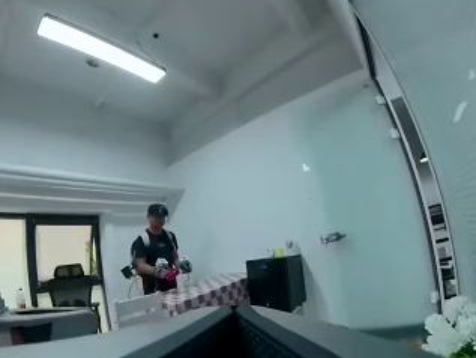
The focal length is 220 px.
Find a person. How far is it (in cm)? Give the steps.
Position in the image: (153, 251)
Endpoints: (131, 259), (177, 240)
Span in the image = sqrt((177 - 131)^2 + (259 - 240)^2) = 50 px
Actual span: about 51.4 cm
Depth = focal length * actual span / span in the image = 220 * 51.4 / 50 = 226.2 cm
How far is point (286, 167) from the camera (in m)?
2.364
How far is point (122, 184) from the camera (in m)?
2.624
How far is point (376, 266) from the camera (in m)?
1.744
